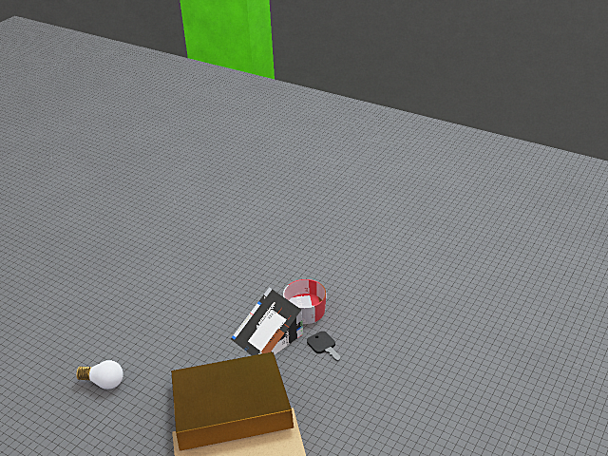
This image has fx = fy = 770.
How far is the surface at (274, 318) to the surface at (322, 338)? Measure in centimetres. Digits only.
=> 6
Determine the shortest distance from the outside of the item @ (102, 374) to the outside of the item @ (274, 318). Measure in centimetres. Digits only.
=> 12
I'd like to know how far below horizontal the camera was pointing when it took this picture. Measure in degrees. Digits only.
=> 37
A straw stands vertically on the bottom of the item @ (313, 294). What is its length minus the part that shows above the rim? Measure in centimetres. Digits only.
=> 2
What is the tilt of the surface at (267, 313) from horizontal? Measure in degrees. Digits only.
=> 31
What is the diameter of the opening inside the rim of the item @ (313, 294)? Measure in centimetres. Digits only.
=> 4
